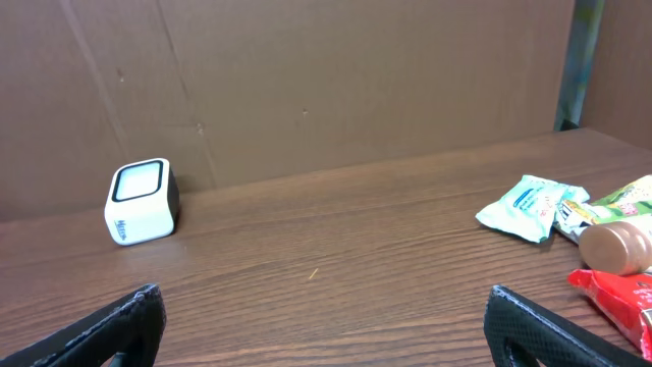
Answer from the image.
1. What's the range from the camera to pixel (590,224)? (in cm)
The depth is 34.3 cm.
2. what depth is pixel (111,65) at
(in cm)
Looks like 55.5 cm.
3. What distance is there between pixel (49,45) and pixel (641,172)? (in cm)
About 93.4 cm, straight-line.
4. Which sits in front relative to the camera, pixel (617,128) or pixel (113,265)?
pixel (113,265)
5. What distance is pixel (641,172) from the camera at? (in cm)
Maybe 47.3 cm.
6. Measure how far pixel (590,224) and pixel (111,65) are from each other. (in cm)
I get 71.5 cm.
